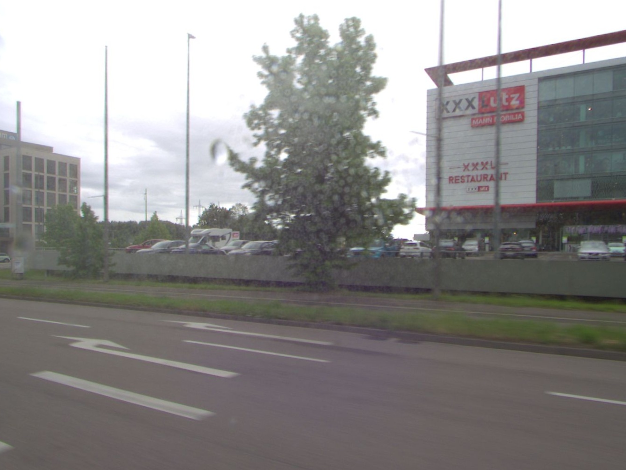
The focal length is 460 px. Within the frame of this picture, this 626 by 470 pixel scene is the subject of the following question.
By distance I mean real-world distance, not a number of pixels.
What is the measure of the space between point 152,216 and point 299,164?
54.0m

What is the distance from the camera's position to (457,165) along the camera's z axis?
7130 cm

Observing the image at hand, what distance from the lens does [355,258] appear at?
21.8 m

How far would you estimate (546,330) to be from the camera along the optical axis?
8.56m

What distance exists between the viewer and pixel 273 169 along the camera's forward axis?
49.2ft

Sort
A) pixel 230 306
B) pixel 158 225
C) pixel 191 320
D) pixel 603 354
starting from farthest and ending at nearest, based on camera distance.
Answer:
pixel 158 225 → pixel 230 306 → pixel 191 320 → pixel 603 354

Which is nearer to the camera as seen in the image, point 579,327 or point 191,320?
point 579,327

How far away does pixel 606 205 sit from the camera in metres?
57.2

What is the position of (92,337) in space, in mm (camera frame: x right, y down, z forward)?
(-4202, 1868, 8522)

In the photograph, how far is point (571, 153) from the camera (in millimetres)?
64315

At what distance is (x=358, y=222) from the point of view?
16622 mm

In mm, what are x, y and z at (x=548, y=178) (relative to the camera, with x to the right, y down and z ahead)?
(32949, -7563, 65470)

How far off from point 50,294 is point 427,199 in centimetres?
6402

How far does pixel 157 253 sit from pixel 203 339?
21238 millimetres

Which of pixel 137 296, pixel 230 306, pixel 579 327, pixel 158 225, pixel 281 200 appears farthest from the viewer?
pixel 158 225

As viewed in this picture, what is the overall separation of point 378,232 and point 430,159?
58185mm

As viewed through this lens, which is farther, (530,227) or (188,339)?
(530,227)

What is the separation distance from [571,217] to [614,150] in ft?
31.7

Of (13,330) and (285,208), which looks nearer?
(13,330)

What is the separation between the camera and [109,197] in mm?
22555

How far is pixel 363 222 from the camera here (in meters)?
16.5

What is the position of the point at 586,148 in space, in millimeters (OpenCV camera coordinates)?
(36824, -11197, 63377)

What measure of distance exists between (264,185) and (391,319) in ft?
24.9
